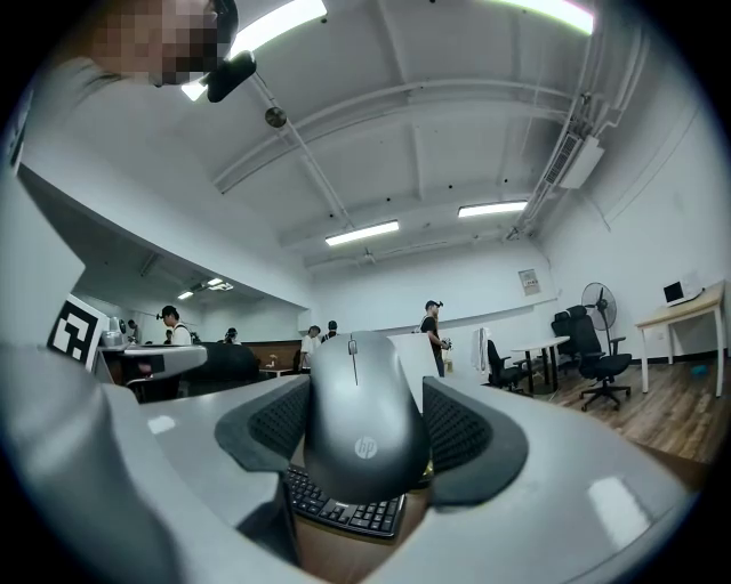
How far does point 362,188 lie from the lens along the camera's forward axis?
263.0 cm

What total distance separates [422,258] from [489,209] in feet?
6.303

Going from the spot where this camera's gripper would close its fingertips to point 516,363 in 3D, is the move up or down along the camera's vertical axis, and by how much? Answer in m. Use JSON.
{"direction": "down", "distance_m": 0.963}

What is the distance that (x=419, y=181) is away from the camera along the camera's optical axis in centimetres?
240.6

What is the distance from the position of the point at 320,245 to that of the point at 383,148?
8.028 ft

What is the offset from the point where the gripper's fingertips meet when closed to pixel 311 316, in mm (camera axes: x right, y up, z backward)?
(-1296, -558, -4004)

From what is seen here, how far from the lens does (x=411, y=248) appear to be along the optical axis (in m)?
3.631

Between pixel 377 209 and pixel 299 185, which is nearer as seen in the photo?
pixel 299 185

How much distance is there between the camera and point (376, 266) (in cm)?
426.4

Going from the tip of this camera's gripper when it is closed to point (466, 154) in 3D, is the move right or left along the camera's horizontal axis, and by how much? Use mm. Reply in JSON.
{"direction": "right", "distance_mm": 1576}

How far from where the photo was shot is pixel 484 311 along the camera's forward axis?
330.9 cm

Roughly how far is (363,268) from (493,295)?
3.153 m

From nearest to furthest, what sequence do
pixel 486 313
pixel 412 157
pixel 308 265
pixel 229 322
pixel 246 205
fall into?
pixel 412 157 < pixel 246 205 < pixel 486 313 < pixel 308 265 < pixel 229 322

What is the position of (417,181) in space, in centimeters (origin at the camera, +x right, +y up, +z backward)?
(88.7, 183.8, -253.2)

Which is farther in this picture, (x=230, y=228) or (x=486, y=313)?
(x=486, y=313)

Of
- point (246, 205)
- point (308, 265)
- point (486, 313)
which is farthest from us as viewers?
point (308, 265)

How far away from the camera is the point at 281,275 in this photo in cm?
338.3

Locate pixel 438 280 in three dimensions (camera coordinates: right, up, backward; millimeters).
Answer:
(1686, 268, -3764)

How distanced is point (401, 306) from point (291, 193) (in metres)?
3.159

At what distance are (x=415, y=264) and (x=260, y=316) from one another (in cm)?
466.1

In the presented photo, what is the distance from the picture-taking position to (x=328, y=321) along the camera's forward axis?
4.284m

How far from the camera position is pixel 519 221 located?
2917mm

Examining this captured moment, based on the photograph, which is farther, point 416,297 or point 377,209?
point 416,297

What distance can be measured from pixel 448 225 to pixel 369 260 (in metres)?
2.030

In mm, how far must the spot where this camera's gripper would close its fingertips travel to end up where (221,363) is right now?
901

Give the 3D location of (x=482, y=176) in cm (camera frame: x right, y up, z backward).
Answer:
(205.4, 201.2, -231.7)

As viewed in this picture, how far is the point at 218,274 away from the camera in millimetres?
2052
